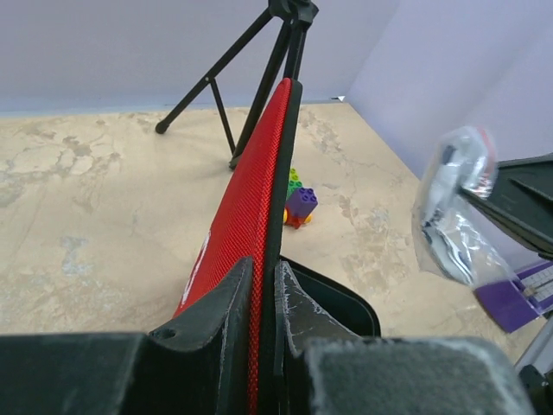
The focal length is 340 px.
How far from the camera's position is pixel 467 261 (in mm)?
180

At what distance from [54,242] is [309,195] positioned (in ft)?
1.168

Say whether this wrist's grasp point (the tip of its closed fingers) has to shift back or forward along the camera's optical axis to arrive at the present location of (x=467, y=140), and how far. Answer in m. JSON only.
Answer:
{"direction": "forward", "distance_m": 0.029}

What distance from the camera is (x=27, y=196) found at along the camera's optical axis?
43.5 cm

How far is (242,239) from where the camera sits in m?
0.157

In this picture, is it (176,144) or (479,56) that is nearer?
(176,144)

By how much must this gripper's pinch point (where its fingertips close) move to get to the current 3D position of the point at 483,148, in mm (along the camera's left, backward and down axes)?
(-118, -33, -58)

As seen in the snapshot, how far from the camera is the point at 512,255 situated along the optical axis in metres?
0.716

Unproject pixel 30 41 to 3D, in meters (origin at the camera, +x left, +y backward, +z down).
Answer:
(0.357, -0.474, -0.240)

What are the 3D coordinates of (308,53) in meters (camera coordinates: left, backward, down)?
(-0.061, -0.781, -0.366)

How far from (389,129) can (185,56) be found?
1.800 feet

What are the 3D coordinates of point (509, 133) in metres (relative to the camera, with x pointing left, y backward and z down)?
(-0.470, -0.688, -0.158)

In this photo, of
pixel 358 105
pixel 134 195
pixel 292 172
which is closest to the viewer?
pixel 134 195

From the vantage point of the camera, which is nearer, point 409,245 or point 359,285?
point 359,285

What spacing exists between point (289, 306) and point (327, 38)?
81.5cm

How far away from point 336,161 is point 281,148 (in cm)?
58.1

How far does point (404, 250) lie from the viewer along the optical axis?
0.650m

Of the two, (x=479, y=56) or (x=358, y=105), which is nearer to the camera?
(x=479, y=56)

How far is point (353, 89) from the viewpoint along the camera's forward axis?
963 mm

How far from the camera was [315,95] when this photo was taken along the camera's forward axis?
2.982 ft

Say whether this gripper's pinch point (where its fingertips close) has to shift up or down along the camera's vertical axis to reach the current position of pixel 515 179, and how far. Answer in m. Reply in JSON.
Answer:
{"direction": "up", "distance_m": 0.043}

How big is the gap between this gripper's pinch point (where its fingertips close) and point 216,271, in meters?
0.030

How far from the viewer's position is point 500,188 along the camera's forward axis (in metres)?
0.205

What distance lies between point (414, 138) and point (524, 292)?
42.7cm

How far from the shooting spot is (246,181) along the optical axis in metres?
0.187

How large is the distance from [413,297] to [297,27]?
1.516ft

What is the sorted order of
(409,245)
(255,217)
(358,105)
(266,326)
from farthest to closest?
(358,105), (409,245), (255,217), (266,326)
